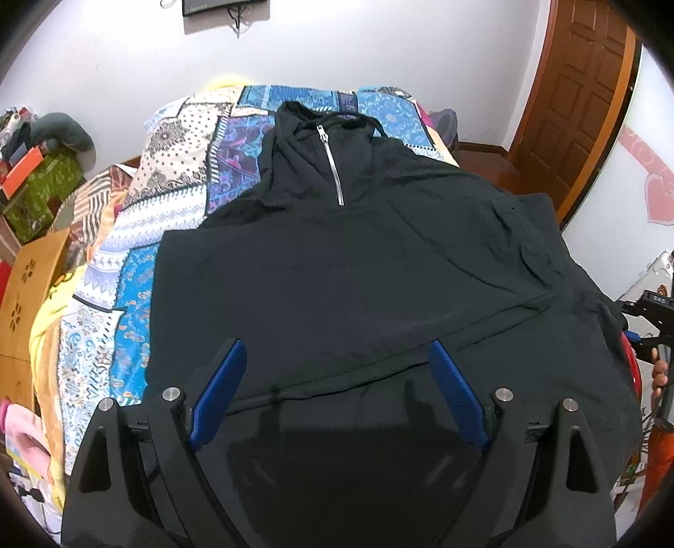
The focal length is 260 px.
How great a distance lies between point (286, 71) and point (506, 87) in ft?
5.28

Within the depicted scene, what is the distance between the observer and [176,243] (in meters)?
0.29

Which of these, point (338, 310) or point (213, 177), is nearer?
point (338, 310)

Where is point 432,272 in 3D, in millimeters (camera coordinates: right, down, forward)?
(89, 0, 234)

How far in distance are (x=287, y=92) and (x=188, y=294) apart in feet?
1.91

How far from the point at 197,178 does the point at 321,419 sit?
42.0 centimetres

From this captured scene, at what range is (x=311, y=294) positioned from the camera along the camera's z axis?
0.779 ft

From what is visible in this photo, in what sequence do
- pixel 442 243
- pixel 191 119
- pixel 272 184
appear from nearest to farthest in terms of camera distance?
pixel 442 243, pixel 272 184, pixel 191 119

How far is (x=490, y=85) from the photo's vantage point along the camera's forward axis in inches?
49.29

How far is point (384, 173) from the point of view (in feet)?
0.96

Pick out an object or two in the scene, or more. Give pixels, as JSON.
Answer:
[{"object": "low wooden table", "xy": [30, 278]}]

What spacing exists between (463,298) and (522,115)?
222.7cm

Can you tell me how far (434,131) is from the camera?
0.64 metres

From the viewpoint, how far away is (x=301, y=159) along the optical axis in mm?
301

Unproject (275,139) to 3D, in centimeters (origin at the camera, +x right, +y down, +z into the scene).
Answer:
(-9.4, -19.8, 34.1)

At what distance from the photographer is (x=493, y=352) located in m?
0.17

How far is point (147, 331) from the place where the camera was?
0.25 metres

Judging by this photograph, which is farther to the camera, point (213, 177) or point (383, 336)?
point (213, 177)
